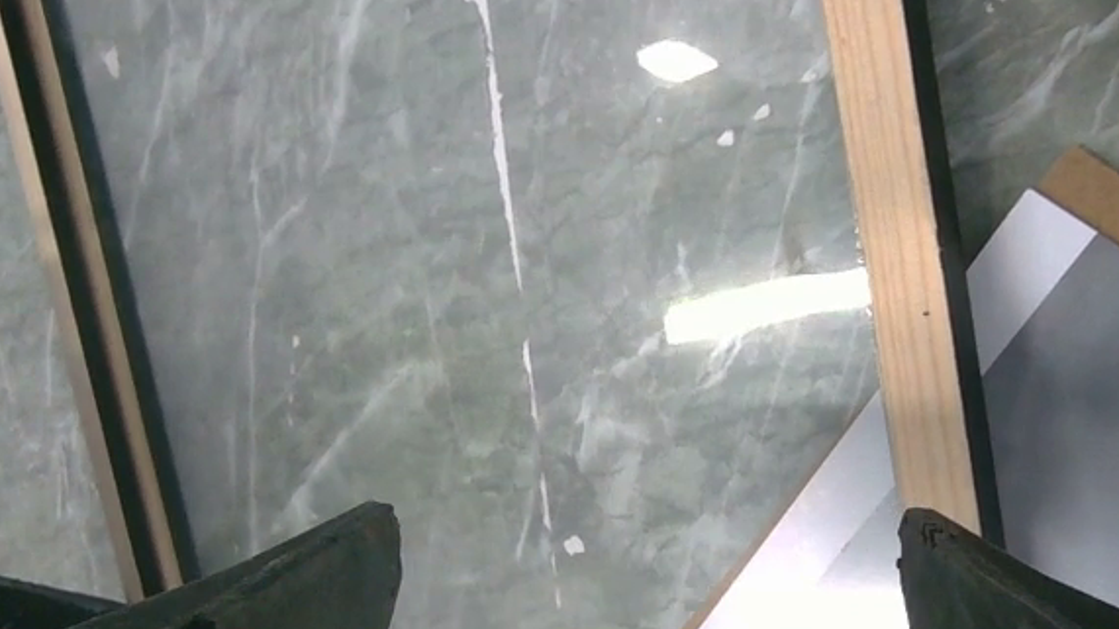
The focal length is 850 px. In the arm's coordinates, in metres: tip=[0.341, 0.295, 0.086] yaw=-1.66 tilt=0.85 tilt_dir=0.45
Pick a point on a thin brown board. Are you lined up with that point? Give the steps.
Thin brown board: pixel (1110, 202)
Spot straight below the gripper: (804, 452)
Offset right in the image ≈ 0.064 m
Offset up in the image ≈ 0.058 m
Image right, in the arm's axes = (cos(yaw), sin(yaw)) = (cos(-1.66), sin(-1.66)) = (-0.089, -0.996)
Image up, in the arm's axes = (-sin(yaw), cos(yaw)) = (0.996, -0.089)
Move = offset right · image right + offset up · image up = 0.064 · (-0.089, -0.996) + 0.058 · (0.996, -0.089) = (0.052, -0.069) m
New position = tip + move = (0.341, 0.295) + (0.052, -0.069) = (0.393, 0.226) m
Length of the move = √(0.052² + (-0.069)²) = 0.086 m
Lined up (within 0.02 m)? 0.086 ≥ 0.02, so no
